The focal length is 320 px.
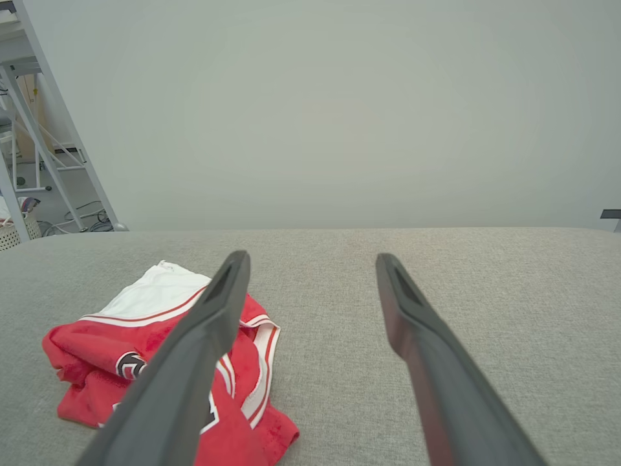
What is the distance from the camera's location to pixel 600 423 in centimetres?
21.7

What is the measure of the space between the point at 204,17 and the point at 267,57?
0.133 meters

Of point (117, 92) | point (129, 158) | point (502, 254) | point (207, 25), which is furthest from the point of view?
point (129, 158)

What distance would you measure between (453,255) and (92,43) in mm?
778

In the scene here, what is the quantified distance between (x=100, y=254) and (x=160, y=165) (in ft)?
1.061

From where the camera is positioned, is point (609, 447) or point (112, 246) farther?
point (112, 246)

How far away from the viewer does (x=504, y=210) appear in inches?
25.23

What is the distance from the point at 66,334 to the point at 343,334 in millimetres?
239

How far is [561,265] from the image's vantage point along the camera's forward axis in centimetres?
37.1

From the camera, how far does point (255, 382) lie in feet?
0.766

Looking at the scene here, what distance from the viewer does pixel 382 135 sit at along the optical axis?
60.7 cm

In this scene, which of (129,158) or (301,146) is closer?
(301,146)

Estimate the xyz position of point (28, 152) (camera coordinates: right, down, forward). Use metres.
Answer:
(-2.036, -0.583, 2.171)

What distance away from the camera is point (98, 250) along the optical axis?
49.7 cm

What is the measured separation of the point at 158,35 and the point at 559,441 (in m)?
0.784

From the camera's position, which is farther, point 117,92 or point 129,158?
point 129,158

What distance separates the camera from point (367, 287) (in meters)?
0.355

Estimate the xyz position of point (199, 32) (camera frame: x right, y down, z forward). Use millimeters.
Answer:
(-204, -369, 570)

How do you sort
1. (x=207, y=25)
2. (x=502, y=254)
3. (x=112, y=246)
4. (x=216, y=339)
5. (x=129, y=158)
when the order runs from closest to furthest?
(x=216, y=339)
(x=502, y=254)
(x=112, y=246)
(x=207, y=25)
(x=129, y=158)

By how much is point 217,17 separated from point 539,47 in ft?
1.766

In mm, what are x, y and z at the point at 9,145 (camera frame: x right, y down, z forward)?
(-2199, -636, 2175)

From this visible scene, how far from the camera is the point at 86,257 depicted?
1.557ft

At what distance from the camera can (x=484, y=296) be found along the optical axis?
330mm
